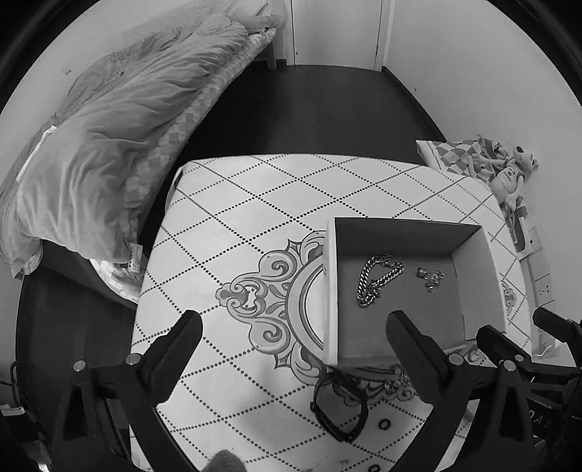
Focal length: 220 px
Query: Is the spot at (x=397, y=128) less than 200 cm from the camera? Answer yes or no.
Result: yes
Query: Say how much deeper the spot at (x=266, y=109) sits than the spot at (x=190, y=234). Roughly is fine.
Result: 93 cm
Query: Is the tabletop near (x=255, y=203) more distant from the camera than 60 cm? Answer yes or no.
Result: no
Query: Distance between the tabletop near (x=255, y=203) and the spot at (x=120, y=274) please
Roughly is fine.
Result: 28 cm
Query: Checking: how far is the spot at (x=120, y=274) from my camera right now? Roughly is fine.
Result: 31 cm
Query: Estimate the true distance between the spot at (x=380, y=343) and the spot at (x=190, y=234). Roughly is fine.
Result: 26 cm
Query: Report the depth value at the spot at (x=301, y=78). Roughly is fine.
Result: 145 cm
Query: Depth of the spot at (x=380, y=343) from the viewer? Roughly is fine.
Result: 20 cm
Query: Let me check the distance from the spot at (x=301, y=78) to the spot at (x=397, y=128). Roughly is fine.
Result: 94 cm
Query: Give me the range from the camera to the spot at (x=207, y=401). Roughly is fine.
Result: 18 cm
